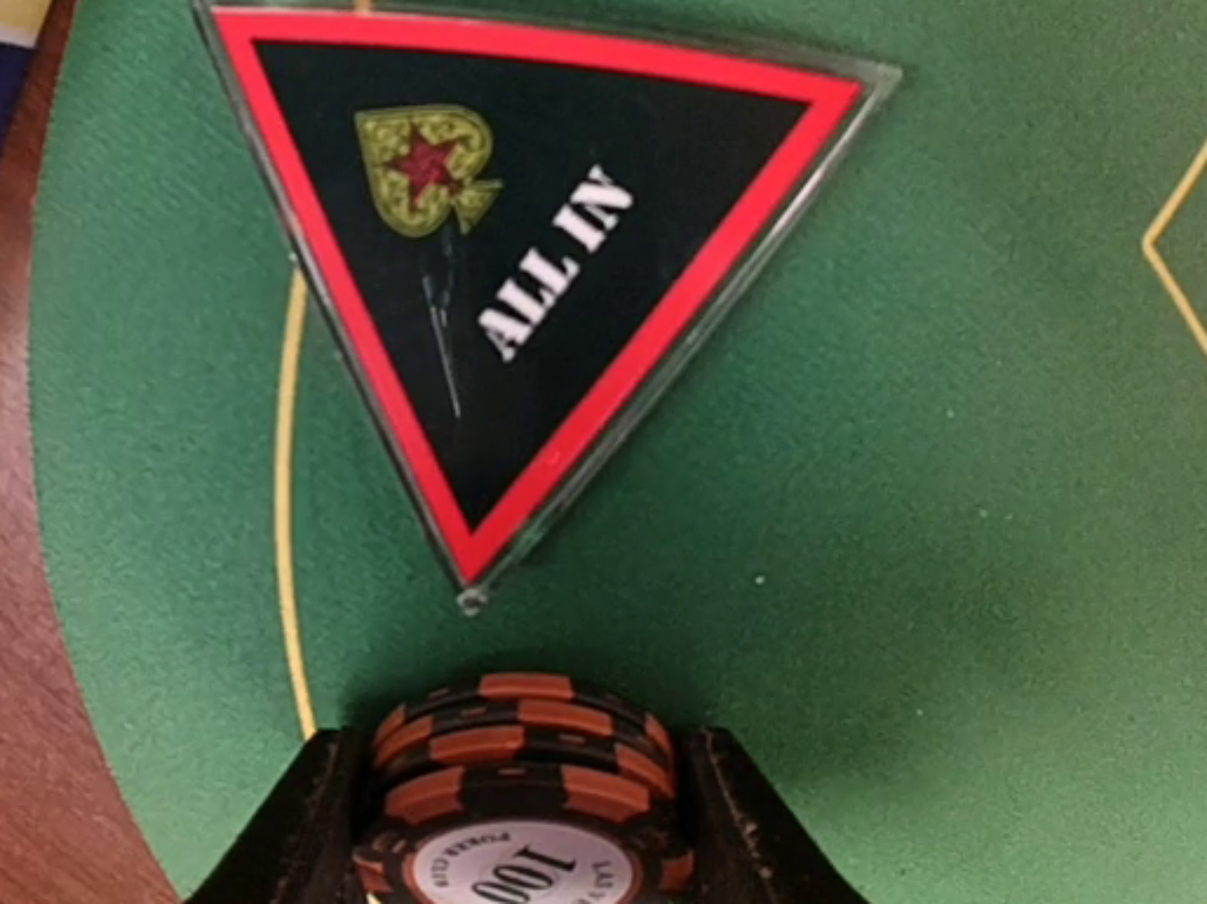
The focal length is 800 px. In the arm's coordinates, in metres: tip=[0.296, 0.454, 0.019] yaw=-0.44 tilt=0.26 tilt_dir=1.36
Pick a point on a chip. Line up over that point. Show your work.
Chip: at (508, 740)
Going straight down, the gripper lands at: (520, 775)
Offset right in the picture ≈ 0.000 m
Offset up in the picture ≈ 0.014 m
Picture right, in the arm's axes = (cos(yaw), sin(yaw)) = (cos(-0.44), sin(-0.44)) = (0.905, -0.426)
Picture up, in the arm's axes = (-sin(yaw), cos(yaw)) = (0.426, 0.905)
Move = offset right × picture right + offset up × picture up = 0.000 × (0.905, -0.426) + 0.014 × (0.426, 0.905) = (0.006, 0.013) m
Goal = tip + move = (0.296, 0.454) + (0.006, 0.013) = (0.302, 0.467) m
Distance to move = √(0.006² + 0.013²) = 0.014 m
Lined up before moving (within 0.02 m)? 0.014 < 0.02, so yes
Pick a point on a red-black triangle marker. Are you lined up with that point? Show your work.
Red-black triangle marker: at (529, 207)
Going straight down, the gripper lands at: (520, 775)
Offset right in the picture ≈ 0.003 m
Offset up in the picture ≈ 0.070 m
Picture right, in the arm's axes = (cos(yaw), sin(yaw)) = (cos(-0.44), sin(-0.44)) = (0.905, -0.426)
Picture up, in the arm's axes = (-sin(yaw), cos(yaw)) = (0.426, 0.905)
Move = offset right × picture right + offset up × picture up = 0.003 × (0.905, -0.426) + 0.070 × (0.426, 0.905) = (0.033, 0.062) m
Goal = tip + move = (0.296, 0.454) + (0.033, 0.062) = (0.329, 0.516) m
Distance to move = √(0.033² + 0.062²) = 0.070 m
Lined up (within 0.02 m)? 0.070 ≥ 0.02, so no
